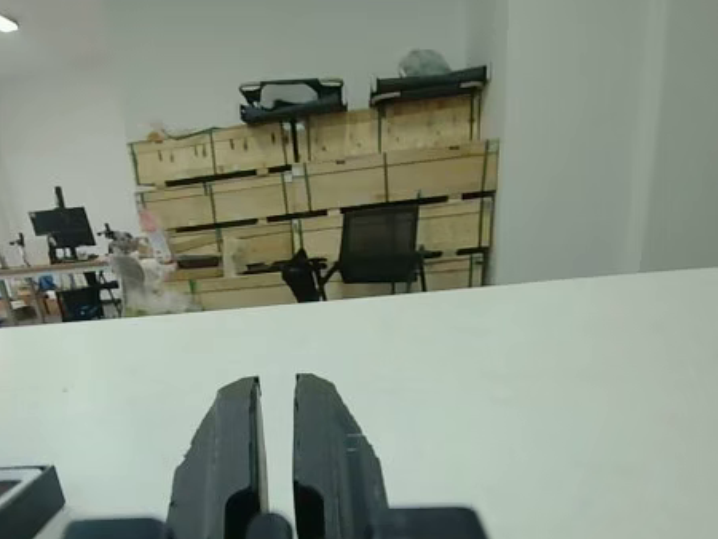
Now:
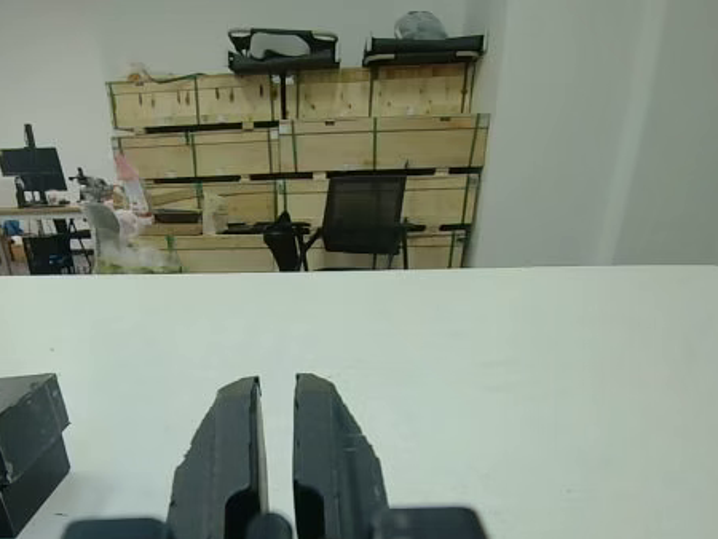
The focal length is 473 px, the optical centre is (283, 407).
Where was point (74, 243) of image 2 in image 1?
[103, 293]
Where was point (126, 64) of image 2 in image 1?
[146, 125]
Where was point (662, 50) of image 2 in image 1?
[668, 61]
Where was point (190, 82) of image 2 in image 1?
[206, 136]
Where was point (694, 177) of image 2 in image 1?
[715, 183]
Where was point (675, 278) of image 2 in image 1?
[698, 282]
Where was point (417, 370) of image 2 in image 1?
[425, 389]
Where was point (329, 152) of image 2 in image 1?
[342, 189]
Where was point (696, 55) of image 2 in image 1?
[703, 63]
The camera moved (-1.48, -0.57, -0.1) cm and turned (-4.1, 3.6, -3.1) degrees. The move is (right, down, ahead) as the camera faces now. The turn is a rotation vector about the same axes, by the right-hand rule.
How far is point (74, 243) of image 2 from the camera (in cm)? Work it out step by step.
In image 1: (103, 293)
Lens distortion: small
Corrected for the turn = (103, 293) rotated by (4.1, -3.6, 3.1) degrees = (72, 242)
Shift in x = 72 - 74 = -2 px, too small to triangulate
Estimated depth ≈ 381.2 cm
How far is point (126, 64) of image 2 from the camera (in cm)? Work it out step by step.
In image 1: (146, 125)
Lens distortion: small
Corrected for the turn = (146, 125) rotated by (4.1, -3.6, 3.1) degrees = (123, 62)
Shift in x = 123 - 126 = -3 px, too small to triangulate
Estimated depth ≈ 278.7 cm
